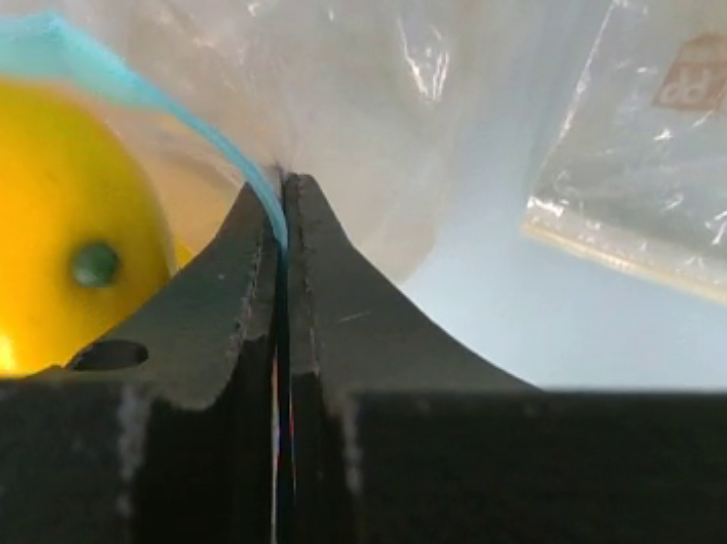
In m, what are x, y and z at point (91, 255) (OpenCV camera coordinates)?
(-0.051, -0.004, 0.148)

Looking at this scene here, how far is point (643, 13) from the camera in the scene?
0.699 feet

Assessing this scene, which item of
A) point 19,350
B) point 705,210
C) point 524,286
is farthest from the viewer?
point 524,286

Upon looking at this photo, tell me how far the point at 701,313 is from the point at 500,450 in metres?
0.219

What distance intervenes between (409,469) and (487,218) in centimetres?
22.5

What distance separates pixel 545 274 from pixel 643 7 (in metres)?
0.083

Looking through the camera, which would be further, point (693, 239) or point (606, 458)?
point (693, 239)

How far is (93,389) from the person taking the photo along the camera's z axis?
0.039 meters

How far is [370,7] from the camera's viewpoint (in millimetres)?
261

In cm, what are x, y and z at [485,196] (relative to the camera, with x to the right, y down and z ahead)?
(3.6, -2.5, 25.7)

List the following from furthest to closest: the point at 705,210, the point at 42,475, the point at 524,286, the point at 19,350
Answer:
the point at 524,286
the point at 705,210
the point at 19,350
the point at 42,475

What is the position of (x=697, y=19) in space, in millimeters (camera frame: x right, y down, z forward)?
(82, -63, 206)

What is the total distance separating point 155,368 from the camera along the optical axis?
6.9 centimetres

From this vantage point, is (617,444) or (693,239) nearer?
(617,444)

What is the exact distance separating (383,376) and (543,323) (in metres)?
0.203

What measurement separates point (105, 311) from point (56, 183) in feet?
0.084

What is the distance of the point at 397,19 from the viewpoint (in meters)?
0.257

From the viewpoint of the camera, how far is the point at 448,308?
0.908ft

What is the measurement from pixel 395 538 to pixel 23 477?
1.7 cm

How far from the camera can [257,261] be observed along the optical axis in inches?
4.21

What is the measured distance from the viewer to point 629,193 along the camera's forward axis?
0.756 ft

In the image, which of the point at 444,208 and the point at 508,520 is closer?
the point at 508,520

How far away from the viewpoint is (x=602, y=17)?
8.64 inches
